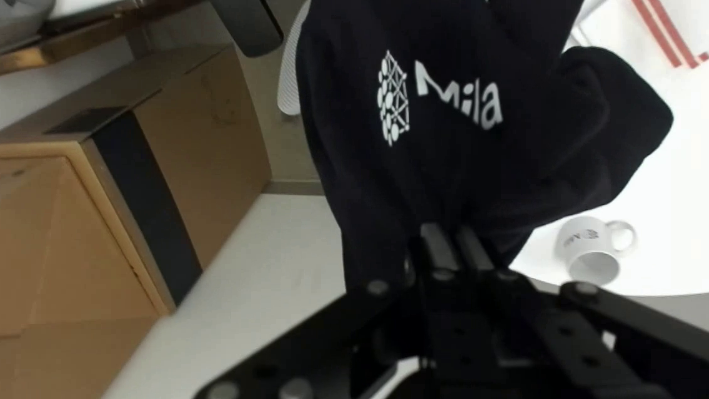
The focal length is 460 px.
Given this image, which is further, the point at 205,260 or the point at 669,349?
the point at 205,260

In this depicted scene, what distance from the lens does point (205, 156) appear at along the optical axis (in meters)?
1.48

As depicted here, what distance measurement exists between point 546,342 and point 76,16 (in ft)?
4.20

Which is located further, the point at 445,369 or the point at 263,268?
the point at 263,268

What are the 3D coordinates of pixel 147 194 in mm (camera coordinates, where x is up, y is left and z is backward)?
(13, 547, -1219)

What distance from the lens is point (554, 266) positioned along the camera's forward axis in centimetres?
87.4

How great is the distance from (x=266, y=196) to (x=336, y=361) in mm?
1788

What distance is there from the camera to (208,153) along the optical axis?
1.49m

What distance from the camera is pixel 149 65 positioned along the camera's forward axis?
152.8 cm

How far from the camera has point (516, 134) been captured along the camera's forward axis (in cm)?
19.2

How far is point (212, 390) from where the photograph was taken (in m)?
0.09

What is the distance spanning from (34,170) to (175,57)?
725mm

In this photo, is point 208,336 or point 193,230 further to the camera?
point 193,230

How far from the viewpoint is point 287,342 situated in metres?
0.10

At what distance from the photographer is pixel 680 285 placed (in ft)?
2.71

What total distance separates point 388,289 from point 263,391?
0.145 ft

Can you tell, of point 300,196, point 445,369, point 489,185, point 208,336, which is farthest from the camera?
point 300,196

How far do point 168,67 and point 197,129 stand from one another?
0.753 ft

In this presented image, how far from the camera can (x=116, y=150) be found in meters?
1.12

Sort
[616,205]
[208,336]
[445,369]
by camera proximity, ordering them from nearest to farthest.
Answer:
[445,369], [616,205], [208,336]

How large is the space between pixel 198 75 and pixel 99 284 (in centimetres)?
69.4

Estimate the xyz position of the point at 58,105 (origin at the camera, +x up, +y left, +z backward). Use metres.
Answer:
(0.261, 0.821, -1.290)

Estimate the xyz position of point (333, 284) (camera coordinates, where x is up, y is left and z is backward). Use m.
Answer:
(-0.256, 0.062, -1.375)
